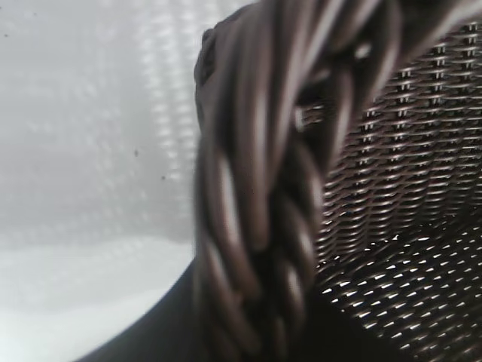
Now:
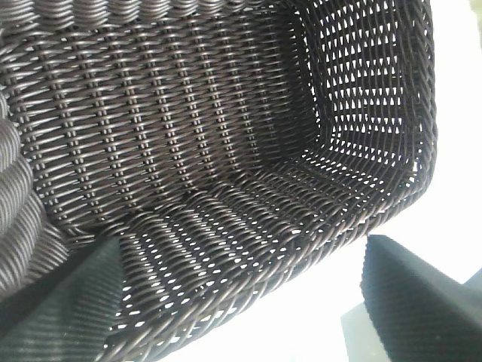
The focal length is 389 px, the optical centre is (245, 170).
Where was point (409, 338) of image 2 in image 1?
on the gripper
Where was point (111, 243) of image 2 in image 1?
on the gripper
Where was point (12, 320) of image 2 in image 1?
on the gripper
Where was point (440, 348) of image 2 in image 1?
on the gripper
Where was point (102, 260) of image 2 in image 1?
on the gripper
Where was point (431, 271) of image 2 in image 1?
on the gripper
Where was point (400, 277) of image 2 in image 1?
on the gripper
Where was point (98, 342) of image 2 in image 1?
on the gripper
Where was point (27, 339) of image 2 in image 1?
on the gripper
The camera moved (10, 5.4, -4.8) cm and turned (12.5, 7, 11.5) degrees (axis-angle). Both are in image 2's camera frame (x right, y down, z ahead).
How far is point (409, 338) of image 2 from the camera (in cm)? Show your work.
In image 1: it moves with the camera, so can't triangulate
Depth by eye ≈ 10.1 cm
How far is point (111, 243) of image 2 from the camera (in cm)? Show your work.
In image 1: it moves with the camera, so can't triangulate
Depth by eye ≈ 10.7 cm
